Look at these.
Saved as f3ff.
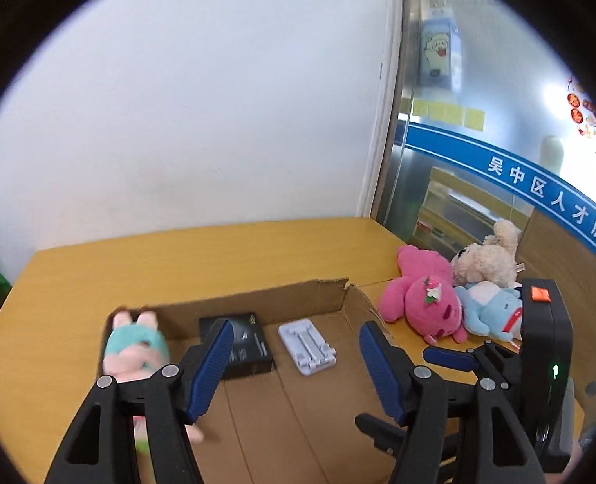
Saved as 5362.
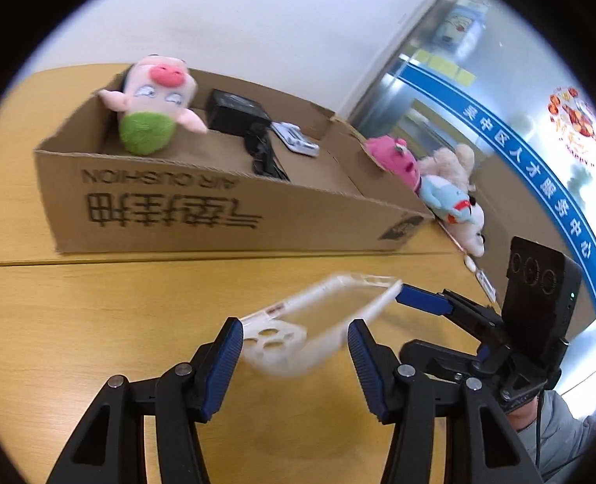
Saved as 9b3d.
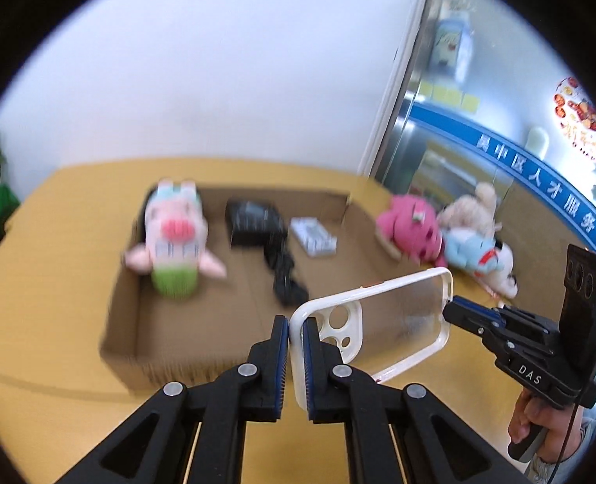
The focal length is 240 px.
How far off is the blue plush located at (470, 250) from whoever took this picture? 49.7 centimeters
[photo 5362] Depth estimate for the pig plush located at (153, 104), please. 18.7 centimeters
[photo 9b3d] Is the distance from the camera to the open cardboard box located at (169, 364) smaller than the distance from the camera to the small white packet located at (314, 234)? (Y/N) Y
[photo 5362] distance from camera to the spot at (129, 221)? 12.9 centimeters
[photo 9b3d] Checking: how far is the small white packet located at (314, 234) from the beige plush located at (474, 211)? 46.8 centimeters
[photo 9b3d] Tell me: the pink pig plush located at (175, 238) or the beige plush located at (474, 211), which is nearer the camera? the pink pig plush
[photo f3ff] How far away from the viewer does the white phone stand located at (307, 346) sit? 36.2 centimeters
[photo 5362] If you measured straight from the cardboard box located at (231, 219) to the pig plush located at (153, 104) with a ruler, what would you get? 16.6 centimeters
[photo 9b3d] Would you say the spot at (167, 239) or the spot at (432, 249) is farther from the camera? the spot at (432, 249)
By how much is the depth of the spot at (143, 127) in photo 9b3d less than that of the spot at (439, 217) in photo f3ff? 13.8 centimeters
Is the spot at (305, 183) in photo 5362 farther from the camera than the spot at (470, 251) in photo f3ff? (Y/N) N
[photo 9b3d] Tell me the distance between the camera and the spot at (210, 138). 75.5 centimeters
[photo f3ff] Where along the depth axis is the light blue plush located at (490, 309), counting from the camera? 38.6 centimeters
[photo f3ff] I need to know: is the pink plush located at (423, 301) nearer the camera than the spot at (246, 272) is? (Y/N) Y
